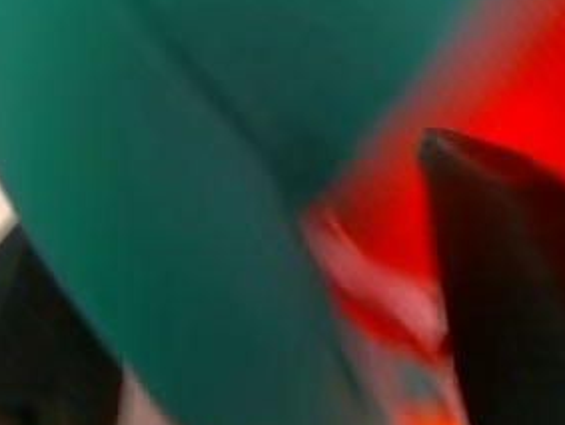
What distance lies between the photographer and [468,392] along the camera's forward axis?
0.281ft

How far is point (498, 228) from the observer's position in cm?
7.7

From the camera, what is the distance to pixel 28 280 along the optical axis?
0.07 metres

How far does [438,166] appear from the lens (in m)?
0.09
